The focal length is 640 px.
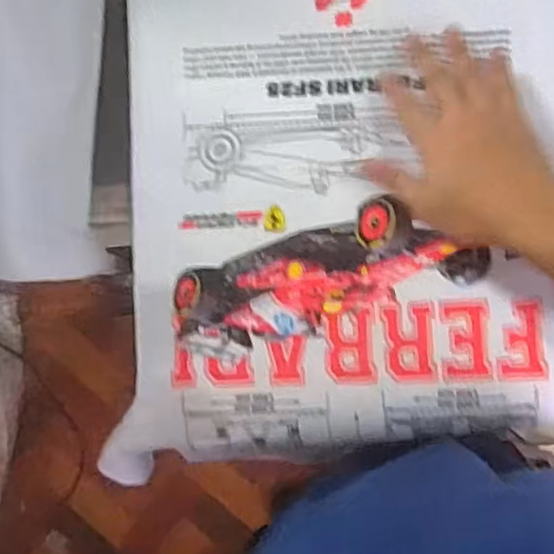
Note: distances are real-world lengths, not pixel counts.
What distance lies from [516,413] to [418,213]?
168 mm

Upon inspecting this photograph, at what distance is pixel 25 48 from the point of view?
630 mm

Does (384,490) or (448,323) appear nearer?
(384,490)

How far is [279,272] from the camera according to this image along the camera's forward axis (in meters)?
0.504

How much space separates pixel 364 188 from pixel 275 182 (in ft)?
0.235

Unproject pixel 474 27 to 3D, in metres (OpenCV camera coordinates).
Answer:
(0.161, -0.203, 0.480)

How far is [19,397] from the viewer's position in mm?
1561

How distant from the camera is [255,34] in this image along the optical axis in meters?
0.515

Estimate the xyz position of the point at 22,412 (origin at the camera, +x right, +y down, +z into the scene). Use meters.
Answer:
(-0.548, 0.288, 1.574)

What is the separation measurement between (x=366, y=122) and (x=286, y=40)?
0.318 feet

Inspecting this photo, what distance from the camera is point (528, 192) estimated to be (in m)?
0.373

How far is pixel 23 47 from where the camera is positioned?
0.629 meters

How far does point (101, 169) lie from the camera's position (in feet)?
2.111

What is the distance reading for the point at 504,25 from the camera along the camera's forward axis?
0.473 meters

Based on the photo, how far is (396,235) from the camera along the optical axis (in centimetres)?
48.2

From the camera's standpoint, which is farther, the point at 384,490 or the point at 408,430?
the point at 408,430

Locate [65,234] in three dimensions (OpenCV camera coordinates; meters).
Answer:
(-0.198, -0.046, 0.658)

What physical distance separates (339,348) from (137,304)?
0.558ft

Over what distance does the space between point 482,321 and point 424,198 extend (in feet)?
0.361

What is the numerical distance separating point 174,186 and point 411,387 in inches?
9.58
